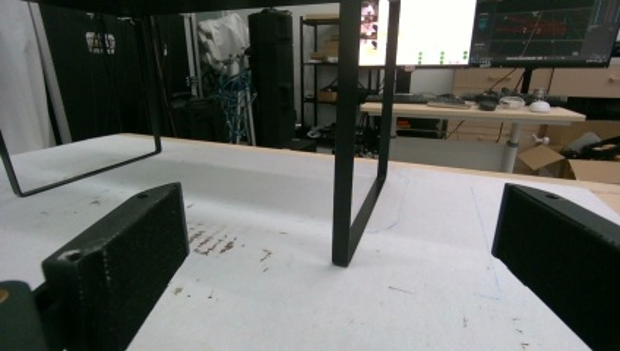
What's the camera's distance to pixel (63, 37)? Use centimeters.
Looks like 163.0cm.
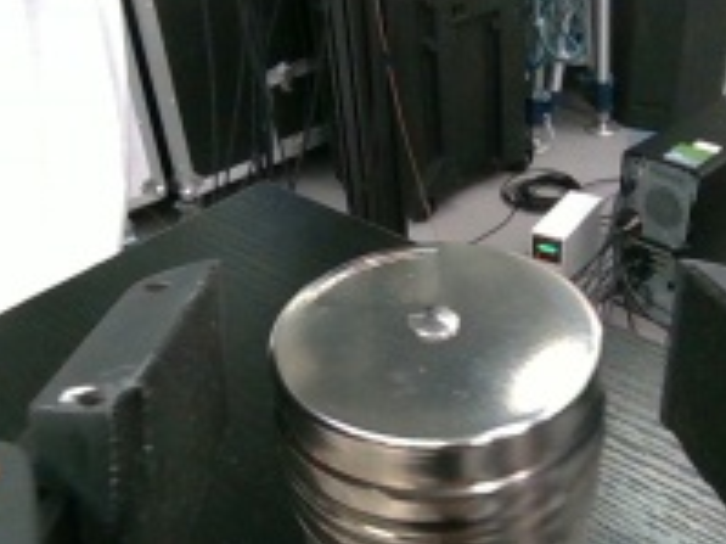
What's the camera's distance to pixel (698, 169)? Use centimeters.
Looks like 139.7cm.
